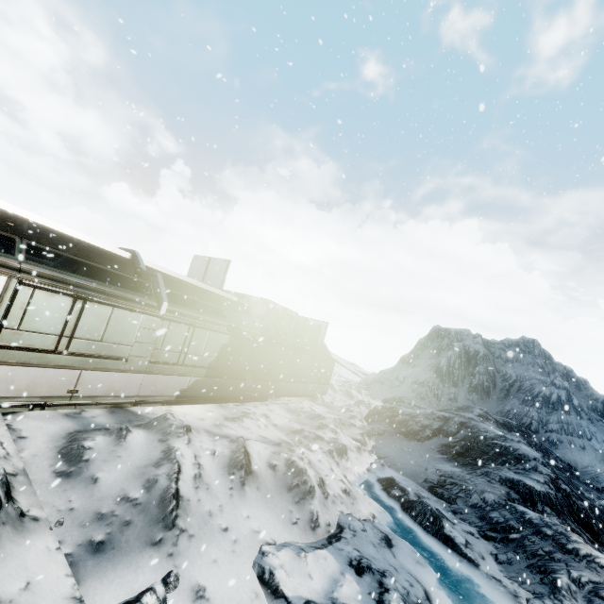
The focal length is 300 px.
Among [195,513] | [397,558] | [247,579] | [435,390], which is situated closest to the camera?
[247,579]

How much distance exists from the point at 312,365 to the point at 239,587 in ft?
45.6

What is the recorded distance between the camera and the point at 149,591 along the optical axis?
4410 millimetres

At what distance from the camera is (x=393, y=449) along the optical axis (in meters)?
15.4

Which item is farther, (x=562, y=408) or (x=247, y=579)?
(x=562, y=408)

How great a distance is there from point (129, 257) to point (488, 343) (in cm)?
3752

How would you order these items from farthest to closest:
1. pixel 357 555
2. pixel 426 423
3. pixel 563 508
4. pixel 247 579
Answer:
pixel 426 423 > pixel 563 508 > pixel 357 555 > pixel 247 579

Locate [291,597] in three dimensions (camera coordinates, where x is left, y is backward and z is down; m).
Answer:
(0.18, -5.11, 5.00)

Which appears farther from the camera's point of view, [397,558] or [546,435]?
[546,435]

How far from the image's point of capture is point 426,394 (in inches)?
1229

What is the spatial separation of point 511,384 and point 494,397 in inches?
93.6

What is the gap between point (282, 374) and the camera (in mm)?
16047

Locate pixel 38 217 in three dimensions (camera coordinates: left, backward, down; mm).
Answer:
(7868, -9008, -2519)

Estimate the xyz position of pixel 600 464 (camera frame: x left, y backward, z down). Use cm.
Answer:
(-2208, -2233, 1204)

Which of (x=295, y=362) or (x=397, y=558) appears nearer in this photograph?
(x=397, y=558)

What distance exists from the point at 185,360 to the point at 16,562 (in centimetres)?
671

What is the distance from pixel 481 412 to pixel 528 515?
1382 cm

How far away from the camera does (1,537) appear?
163 inches

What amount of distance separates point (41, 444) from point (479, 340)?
37.8 metres

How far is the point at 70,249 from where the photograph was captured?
9.16 metres

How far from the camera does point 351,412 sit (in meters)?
18.4

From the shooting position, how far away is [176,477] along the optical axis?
6.19 metres

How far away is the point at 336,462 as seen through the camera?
10.3 meters
